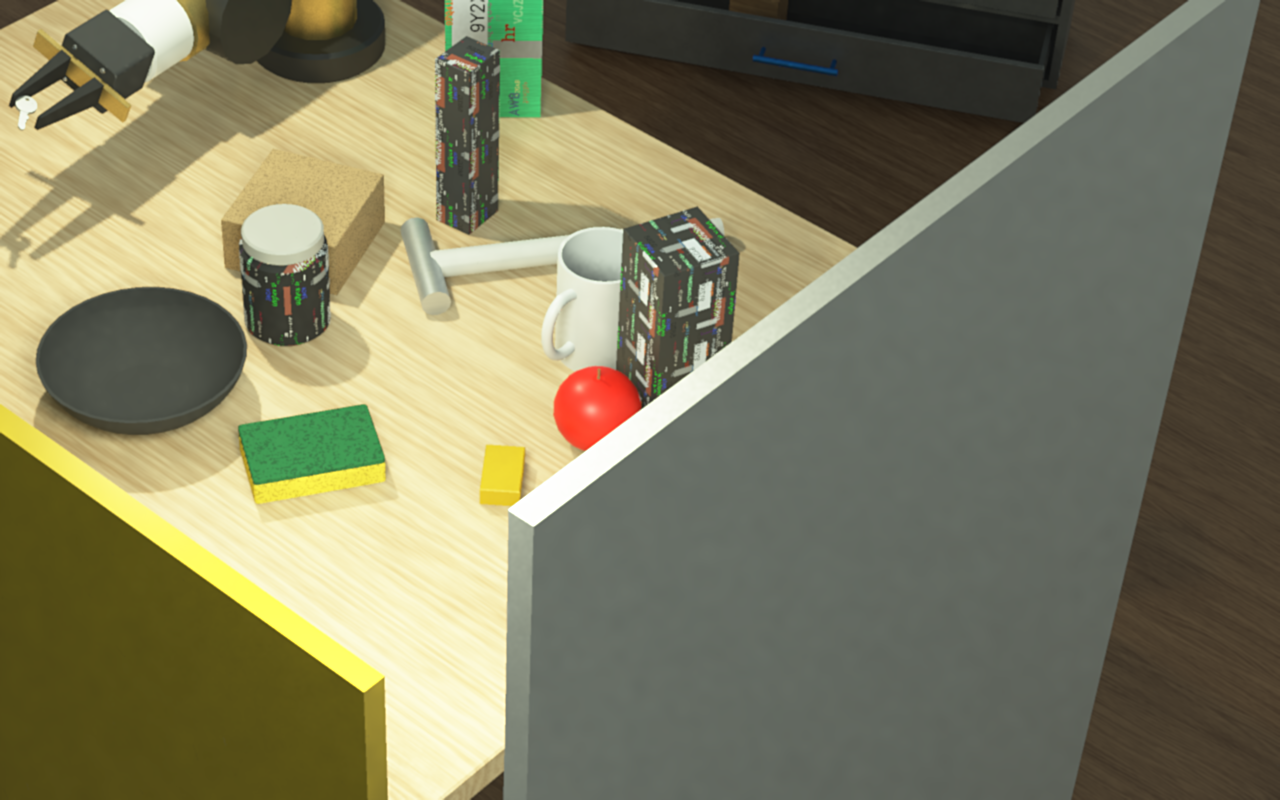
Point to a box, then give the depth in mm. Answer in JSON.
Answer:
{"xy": [674, 299], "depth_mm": 2173}

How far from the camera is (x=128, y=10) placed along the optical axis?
7.970 ft

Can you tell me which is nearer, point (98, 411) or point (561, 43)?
point (98, 411)

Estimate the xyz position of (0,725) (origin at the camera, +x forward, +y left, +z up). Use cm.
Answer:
(224.4, 54.1, -27.5)

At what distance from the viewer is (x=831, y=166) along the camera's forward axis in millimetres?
4040

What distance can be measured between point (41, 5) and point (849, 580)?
2.677 m

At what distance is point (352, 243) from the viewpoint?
2.404 metres

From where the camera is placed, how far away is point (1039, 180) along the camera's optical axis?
6.194ft

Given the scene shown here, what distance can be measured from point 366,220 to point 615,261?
0.248 meters

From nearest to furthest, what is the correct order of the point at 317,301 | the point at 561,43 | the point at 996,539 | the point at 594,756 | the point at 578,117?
the point at 594,756
the point at 996,539
the point at 317,301
the point at 578,117
the point at 561,43

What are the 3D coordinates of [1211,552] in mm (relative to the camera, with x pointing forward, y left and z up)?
(3448, -743, -198)

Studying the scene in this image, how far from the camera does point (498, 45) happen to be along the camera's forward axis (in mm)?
2557

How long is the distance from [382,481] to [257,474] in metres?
0.106

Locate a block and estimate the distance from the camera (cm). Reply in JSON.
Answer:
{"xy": [502, 475], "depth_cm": 220.6}

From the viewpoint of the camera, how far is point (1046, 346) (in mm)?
2051

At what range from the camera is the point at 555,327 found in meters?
2.379

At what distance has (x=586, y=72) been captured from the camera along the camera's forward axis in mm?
4197

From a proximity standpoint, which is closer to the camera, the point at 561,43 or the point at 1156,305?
the point at 1156,305

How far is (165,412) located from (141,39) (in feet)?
1.238
